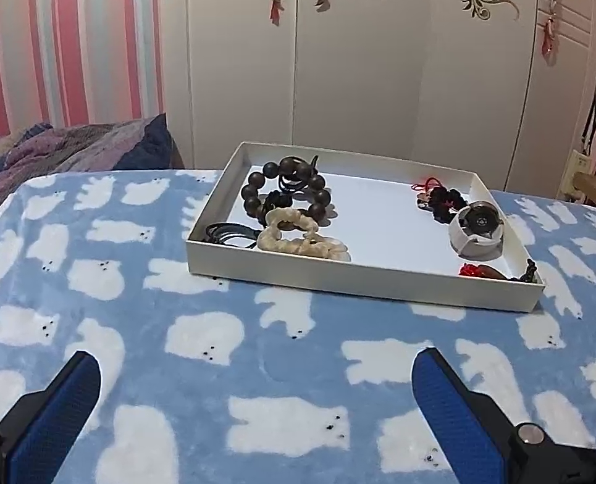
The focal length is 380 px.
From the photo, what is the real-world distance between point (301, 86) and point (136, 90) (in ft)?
3.16

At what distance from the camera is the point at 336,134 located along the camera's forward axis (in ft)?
3.91

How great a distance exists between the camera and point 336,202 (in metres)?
0.46

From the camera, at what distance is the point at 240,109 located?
113.0 centimetres

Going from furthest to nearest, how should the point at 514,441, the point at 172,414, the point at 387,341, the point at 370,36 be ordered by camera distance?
1. the point at 370,36
2. the point at 387,341
3. the point at 172,414
4. the point at 514,441

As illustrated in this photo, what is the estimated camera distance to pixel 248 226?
1.311 feet

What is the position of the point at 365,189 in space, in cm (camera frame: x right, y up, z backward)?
(9.0, 6.8, -49.4)

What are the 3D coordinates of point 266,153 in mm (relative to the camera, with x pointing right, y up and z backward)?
(-42, 122, -513)

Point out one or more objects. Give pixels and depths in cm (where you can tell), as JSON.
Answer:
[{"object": "cream bead bracelet", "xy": [298, 238]}, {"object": "red-and-black charm", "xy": [436, 196], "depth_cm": 46.0}, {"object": "blue bear-print blanket", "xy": [241, 409], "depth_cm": 22.7}, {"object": "white-strap watch", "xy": [477, 228]}, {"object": "dark wooden bead bracelet", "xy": [289, 184]}, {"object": "shallow white tray", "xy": [364, 280], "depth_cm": 31.6}]

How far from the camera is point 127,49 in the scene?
149.1 centimetres

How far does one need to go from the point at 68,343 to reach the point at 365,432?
0.738 ft

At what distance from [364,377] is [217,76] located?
104.6 centimetres

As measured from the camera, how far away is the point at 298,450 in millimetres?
207

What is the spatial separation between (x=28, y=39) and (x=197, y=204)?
6.003ft

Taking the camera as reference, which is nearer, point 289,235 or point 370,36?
point 289,235

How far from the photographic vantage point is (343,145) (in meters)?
1.21

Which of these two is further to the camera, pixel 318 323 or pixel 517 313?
pixel 517 313

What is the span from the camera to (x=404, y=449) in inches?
8.29
